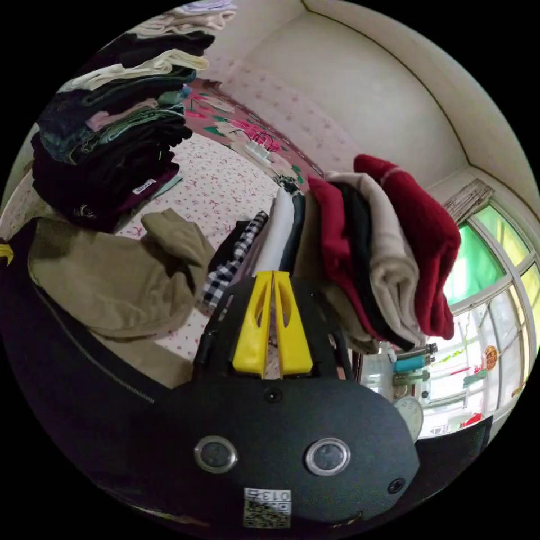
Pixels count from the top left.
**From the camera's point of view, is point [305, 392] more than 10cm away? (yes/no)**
No

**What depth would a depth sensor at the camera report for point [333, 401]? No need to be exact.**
4cm

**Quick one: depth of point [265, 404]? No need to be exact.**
4cm

